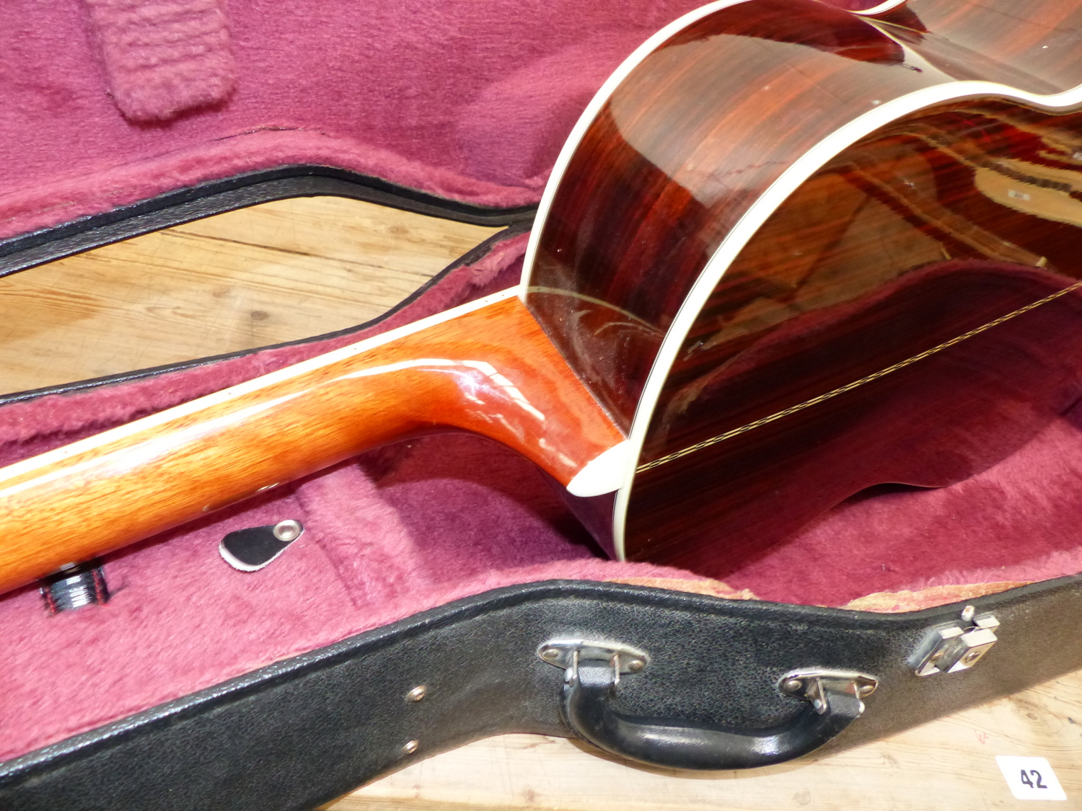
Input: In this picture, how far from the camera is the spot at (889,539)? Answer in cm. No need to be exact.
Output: 66
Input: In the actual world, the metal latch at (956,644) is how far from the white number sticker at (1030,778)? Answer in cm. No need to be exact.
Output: 12
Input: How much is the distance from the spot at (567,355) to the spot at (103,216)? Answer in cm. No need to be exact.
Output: 25
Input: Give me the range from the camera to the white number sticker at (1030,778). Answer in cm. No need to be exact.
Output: 58
